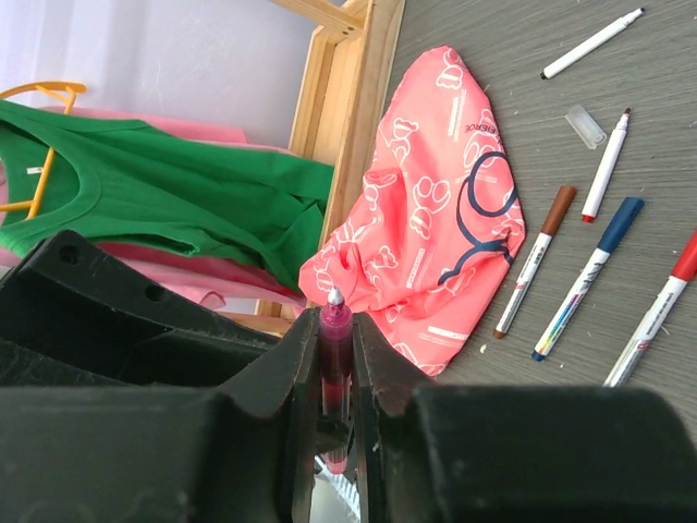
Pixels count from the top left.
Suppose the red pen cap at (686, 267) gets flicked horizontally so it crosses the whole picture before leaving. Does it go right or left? Left.
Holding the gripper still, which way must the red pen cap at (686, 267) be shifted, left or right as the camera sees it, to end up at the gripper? Left.
